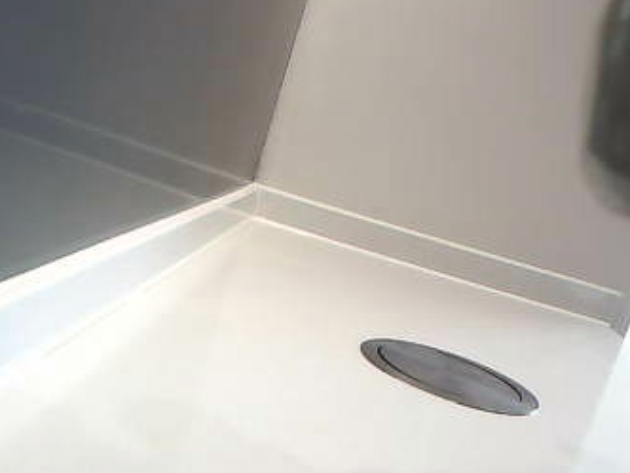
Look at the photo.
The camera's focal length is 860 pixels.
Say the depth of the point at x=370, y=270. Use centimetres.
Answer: Roughly 118.1 centimetres from the viewpoint.
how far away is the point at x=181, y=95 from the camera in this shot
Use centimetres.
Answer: About 81.2 centimetres.
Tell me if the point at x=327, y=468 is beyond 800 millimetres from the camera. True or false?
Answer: False
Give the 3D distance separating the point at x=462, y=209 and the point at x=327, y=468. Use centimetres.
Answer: It comes to 77.6 centimetres.
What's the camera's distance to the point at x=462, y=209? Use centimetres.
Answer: 123.8 centimetres from the camera.
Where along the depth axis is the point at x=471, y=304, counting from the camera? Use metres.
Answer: Looks like 1.152 metres.
